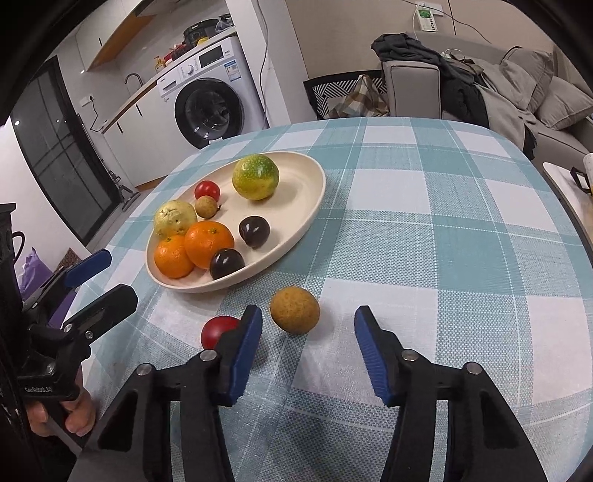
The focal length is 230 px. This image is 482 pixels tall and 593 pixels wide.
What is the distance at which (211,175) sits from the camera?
26.8 centimetres

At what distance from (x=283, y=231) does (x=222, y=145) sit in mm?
388

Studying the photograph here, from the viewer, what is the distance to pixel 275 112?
1035 millimetres

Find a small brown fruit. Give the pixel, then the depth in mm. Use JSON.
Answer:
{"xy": [206, 207], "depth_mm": 221}

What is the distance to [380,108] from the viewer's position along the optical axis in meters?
1.208

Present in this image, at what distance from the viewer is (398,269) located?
0.473 feet

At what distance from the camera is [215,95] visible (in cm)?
111.2

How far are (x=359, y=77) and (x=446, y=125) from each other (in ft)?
4.206

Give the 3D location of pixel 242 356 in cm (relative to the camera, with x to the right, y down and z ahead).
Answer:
(-2.5, 3.9, 8.0)

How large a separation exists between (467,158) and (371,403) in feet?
0.927

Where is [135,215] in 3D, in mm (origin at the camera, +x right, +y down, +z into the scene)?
(-337, -80, 346)

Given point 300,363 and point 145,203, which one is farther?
point 145,203

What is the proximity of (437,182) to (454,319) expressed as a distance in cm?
14.5

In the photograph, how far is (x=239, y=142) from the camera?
42.2cm

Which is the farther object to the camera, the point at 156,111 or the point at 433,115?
the point at 156,111

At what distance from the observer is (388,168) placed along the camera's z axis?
22.5 cm

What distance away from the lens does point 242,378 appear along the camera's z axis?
0.244 feet

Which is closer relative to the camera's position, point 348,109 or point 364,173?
point 364,173
